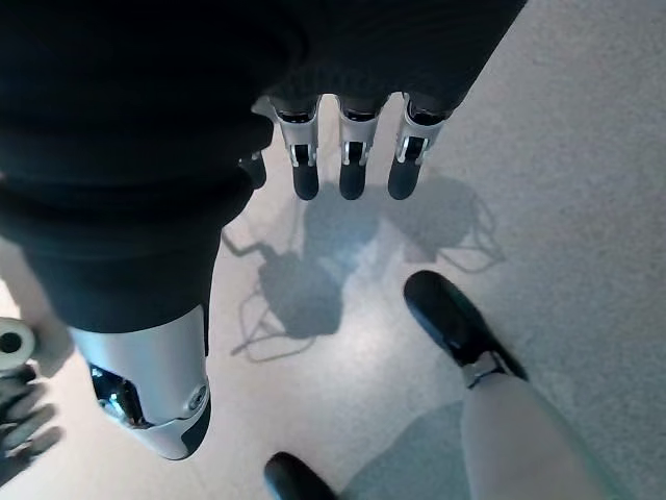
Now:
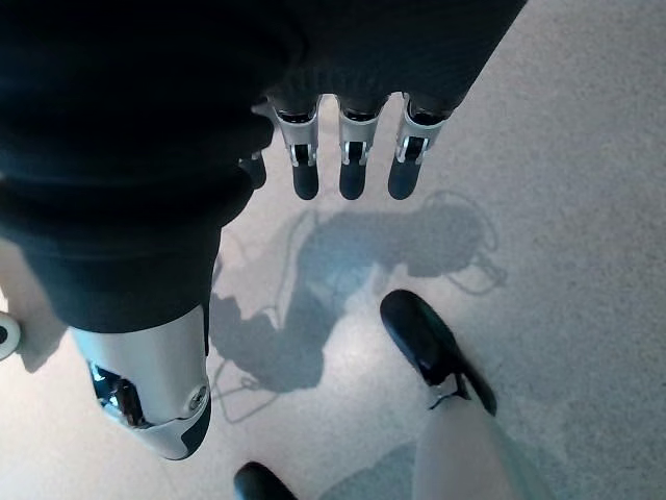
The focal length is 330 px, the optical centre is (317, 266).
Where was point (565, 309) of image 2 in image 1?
[595, 280]
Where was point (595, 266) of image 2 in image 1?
[624, 233]
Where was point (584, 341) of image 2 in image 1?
[615, 310]
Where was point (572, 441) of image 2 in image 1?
[607, 411]
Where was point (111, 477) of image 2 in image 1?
[139, 476]
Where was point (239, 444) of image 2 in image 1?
[266, 435]
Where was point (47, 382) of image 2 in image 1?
[66, 386]
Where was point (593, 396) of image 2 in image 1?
[627, 365]
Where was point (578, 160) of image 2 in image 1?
[601, 126]
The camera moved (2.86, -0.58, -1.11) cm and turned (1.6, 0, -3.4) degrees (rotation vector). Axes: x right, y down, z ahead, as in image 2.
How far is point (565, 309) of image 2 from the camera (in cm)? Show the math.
Same point in image 1: (595, 280)
Lens distortion: small
Corrected for the turn = (595, 280) rotated by (-1.6, 0, 3.4) degrees = (594, 306)
Shift in x = 594 - 565 = 29 px
Pixels from centre = 594 - 317 = 277 px
Depth = (focal length × move right - pixels from centre × move ahead) / shift = (330 × 2.86 - 277 × (-1.11)) / 29 = (943.8 - (-307.47)) / 29 = 1251.27 / 29 = 43.1 cm
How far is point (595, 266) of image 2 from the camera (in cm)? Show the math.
Same point in image 1: (624, 233)
Lens distortion: small
Corrected for the turn = (624, 233) rotated by (-1.6, 0, 3.4) degrees = (625, 260)
Shift in x = 625 - 595 = 30 px
Pixels from centre = 625 - 317 = 308 px
Depth = (focal length × move right - pixels from centre × move ahead) / shift = (330 × 2.86 - 308 × (-1.11)) / 30 = (943.8 - (-341.88)) / 30 = 1285.68 / 30 = 42.9 cm
